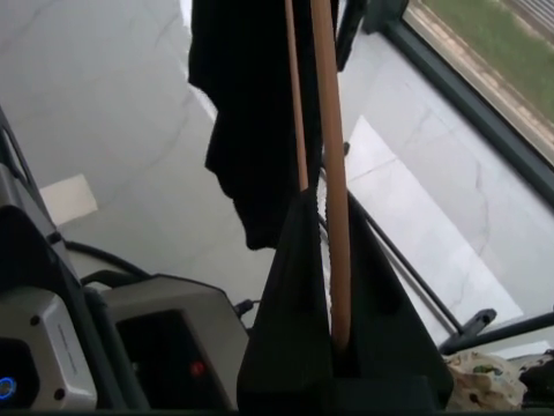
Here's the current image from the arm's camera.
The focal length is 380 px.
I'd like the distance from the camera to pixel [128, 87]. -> 134.5 centimetres
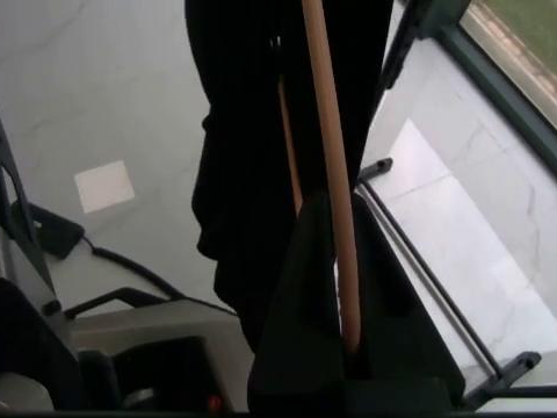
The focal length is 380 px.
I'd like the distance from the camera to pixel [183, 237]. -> 110.7 centimetres
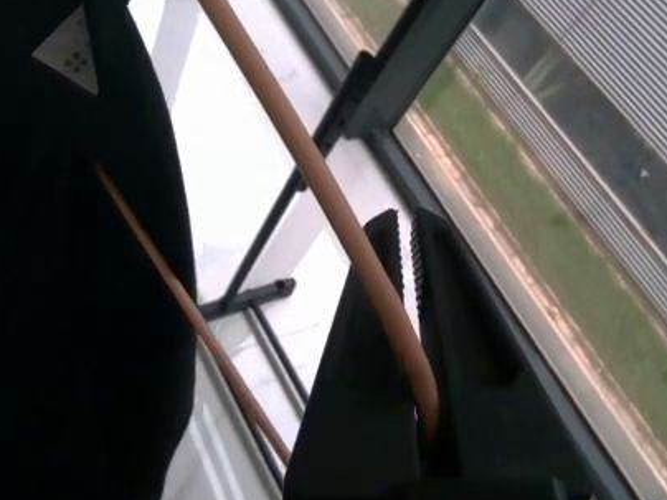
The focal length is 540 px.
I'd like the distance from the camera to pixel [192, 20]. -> 177.3 centimetres
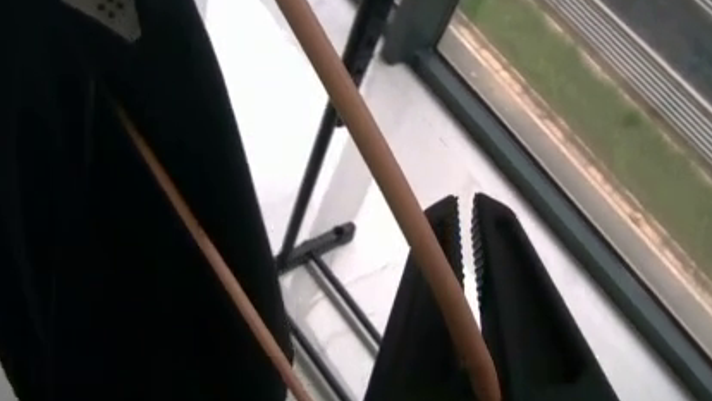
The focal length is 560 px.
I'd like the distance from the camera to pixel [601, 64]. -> 135.8 centimetres
